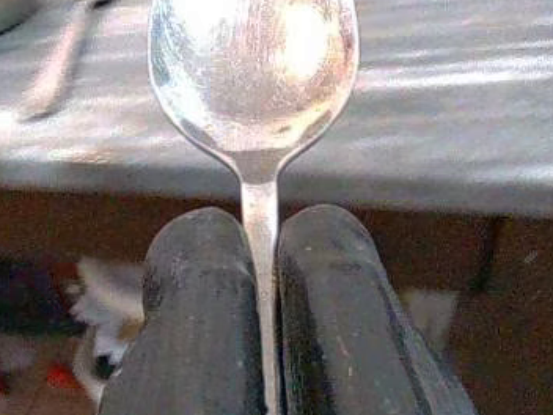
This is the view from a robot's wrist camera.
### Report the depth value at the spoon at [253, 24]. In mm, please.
116 mm.

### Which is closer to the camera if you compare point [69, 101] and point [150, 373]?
Point [150, 373].

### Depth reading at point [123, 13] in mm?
358 mm.

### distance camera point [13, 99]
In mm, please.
286 mm.

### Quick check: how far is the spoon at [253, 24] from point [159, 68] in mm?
20 mm.

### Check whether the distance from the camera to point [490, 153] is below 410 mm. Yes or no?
Yes.

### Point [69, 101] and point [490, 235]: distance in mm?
187 mm.

